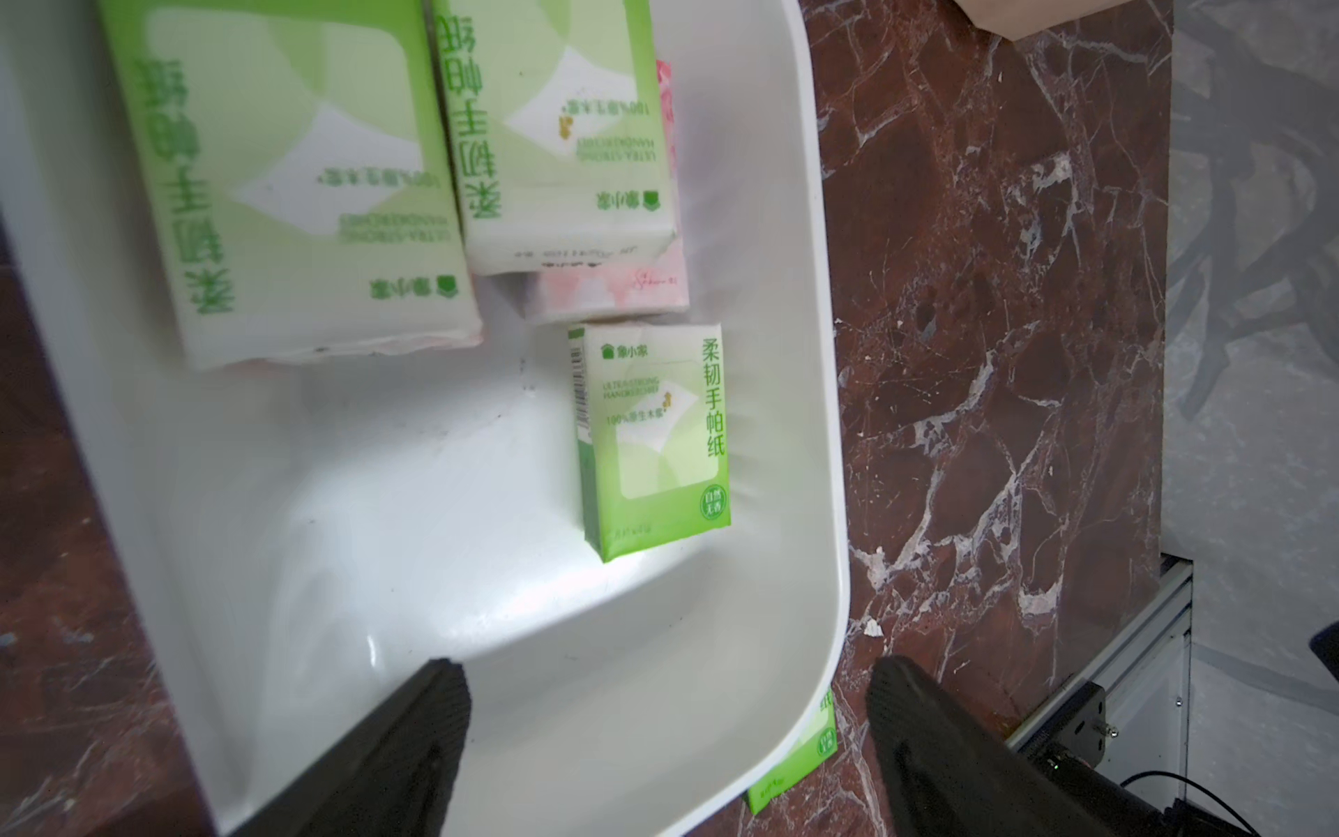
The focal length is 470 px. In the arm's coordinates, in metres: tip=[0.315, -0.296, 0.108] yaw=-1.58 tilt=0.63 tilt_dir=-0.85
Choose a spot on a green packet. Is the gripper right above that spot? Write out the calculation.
Green packet: at (648, 373)
Where the gripper would land: (550, 546)
Offset right in the image ≈ 0.026 m
Offset up in the image ≈ 0.060 m
Image right, in the arm's axes = (cos(yaw), sin(yaw)) = (cos(-1.58), sin(-1.58)) = (-0.009, -1.000)
Image up, in the arm's axes = (-sin(yaw), cos(yaw)) = (1.000, -0.009)
Move = offset right × image right + offset up × image up = 0.026 × (-0.009, -1.000) + 0.060 × (1.000, -0.009) = (0.060, -0.027) m
Target = tip + move = (0.315, -0.296) + (0.060, -0.027) = (0.375, -0.323) m
Length of the move = √(0.060² + (-0.027)²) = 0.066 m
Lined up (within 0.02 m)? 0.066 ≥ 0.02, so no
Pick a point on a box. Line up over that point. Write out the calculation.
Box: at (286, 123)
Where the gripper would land: (550, 546)
Offset right in the image ≈ -0.062 m
Offset up in the image ≈ 0.102 m
Image right, in the arm's axes = (cos(yaw), sin(yaw)) = (cos(-1.58), sin(-1.58)) = (-0.009, -1.000)
Image up, in the arm's axes = (-sin(yaw), cos(yaw)) = (1.000, -0.009)
Move = offset right × image right + offset up × image up = -0.062 × (-0.009, -1.000) + 0.102 × (1.000, -0.009) = (0.103, 0.061) m
Target = tip + move = (0.315, -0.296) + (0.103, 0.061) = (0.418, -0.235) m
Length of the move = √(0.103² + 0.061²) = 0.120 m
Lined up before the move (within 0.02 m)? 0.120 ≥ 0.02, so no
